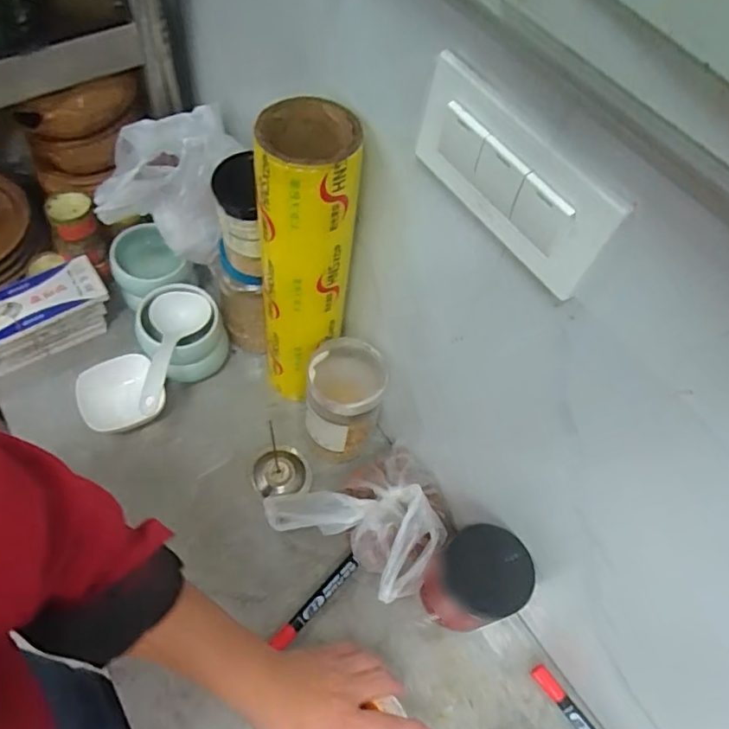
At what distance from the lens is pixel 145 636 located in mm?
398

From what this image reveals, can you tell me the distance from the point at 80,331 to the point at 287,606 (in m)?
0.44

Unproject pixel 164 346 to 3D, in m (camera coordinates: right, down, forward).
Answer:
(-0.235, -0.021, 0.643)

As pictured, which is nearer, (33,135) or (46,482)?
(46,482)

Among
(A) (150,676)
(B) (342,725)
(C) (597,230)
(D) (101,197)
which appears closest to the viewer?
(C) (597,230)

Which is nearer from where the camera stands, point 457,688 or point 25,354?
point 457,688

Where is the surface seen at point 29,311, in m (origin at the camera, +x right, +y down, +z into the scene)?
(-0.423, -0.066, 0.680)

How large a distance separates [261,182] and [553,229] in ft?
0.75

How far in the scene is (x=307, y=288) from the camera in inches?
21.11

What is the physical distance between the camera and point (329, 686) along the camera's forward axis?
0.46m

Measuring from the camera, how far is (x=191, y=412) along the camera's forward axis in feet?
2.28

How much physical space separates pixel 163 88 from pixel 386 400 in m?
0.49

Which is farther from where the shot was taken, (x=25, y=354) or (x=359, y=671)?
(x=25, y=354)

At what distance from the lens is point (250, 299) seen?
67.6 centimetres

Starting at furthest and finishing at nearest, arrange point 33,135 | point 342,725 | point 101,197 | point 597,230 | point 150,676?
point 33,135 → point 101,197 → point 150,676 → point 342,725 → point 597,230

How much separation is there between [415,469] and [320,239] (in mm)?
294

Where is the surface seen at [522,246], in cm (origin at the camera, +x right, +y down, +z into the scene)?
(9.6, -7.3, 36.6)

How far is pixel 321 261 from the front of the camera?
19.96 inches

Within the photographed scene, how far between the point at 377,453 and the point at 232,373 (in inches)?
8.59

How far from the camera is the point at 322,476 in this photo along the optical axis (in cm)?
67.4

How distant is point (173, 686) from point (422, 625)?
26.3 centimetres

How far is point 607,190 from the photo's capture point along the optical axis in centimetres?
30.5

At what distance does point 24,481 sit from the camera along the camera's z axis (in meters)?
0.33
